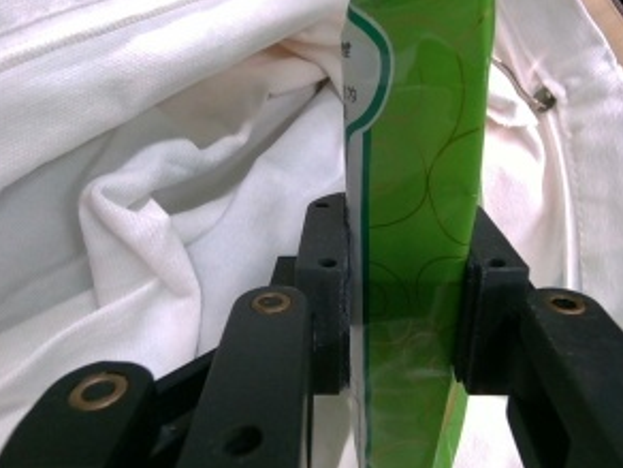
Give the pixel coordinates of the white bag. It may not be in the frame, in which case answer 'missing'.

(122, 172)

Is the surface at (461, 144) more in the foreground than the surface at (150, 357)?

Yes.

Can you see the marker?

No.

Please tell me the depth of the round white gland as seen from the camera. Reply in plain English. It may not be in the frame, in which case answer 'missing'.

missing

